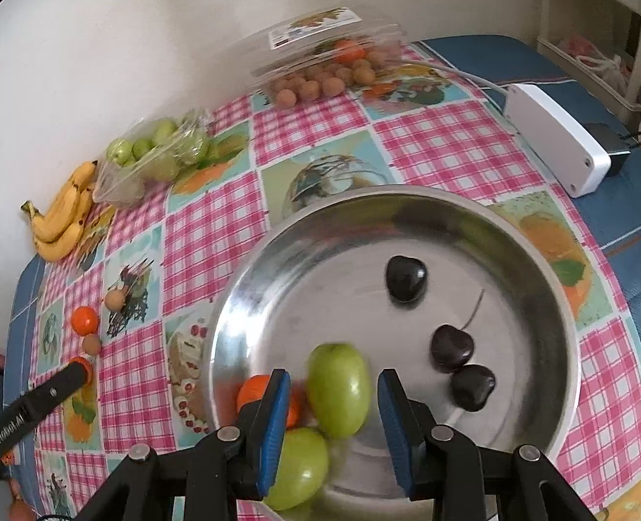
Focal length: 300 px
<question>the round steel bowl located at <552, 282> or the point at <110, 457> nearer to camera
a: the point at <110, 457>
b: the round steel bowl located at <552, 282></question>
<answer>b</answer>
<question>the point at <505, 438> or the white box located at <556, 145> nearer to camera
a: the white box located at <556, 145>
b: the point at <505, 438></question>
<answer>b</answer>
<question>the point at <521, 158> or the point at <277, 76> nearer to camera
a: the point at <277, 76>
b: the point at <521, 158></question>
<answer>b</answer>
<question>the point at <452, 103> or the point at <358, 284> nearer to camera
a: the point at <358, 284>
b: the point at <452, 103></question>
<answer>a</answer>
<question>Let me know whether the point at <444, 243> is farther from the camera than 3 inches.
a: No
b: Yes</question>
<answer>b</answer>
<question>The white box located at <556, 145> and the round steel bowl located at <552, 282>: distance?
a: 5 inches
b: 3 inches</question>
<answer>a</answer>
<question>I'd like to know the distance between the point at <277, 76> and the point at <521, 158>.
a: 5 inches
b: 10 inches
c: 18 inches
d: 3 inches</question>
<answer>b</answer>
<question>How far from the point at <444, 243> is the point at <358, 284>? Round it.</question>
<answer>3 inches.</answer>
